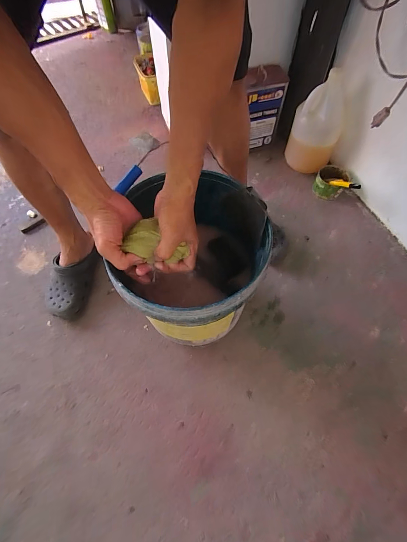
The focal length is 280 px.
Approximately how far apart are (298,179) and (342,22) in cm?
45.6

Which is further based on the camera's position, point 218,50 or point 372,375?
point 372,375

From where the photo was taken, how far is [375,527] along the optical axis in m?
0.547

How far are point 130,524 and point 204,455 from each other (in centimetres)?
18.5

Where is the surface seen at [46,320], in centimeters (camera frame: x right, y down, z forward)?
(-42.4, 13.5, 74.8)

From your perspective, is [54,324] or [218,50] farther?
[54,324]

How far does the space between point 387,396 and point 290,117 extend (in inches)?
36.68

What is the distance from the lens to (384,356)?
27.09 inches

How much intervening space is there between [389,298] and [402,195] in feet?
1.061

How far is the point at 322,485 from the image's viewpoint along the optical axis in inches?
22.70

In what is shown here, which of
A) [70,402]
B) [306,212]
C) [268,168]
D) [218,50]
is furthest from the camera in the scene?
[268,168]

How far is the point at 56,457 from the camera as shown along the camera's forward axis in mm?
594

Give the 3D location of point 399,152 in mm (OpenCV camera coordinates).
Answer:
(579, -350, 815)

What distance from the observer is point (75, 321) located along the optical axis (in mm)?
748

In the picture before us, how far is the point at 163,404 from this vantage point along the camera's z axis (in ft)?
2.132

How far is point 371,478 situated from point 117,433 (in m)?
0.555

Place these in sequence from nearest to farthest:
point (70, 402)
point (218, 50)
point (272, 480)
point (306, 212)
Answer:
point (218, 50) < point (272, 480) < point (70, 402) < point (306, 212)

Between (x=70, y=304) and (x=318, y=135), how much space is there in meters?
0.934

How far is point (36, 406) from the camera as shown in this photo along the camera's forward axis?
64.6 centimetres

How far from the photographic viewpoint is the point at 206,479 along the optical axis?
22.77 inches

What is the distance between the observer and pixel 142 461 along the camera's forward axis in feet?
1.950

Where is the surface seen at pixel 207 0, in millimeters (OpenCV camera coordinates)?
(4, -301, 307)

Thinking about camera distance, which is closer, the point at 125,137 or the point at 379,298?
the point at 379,298
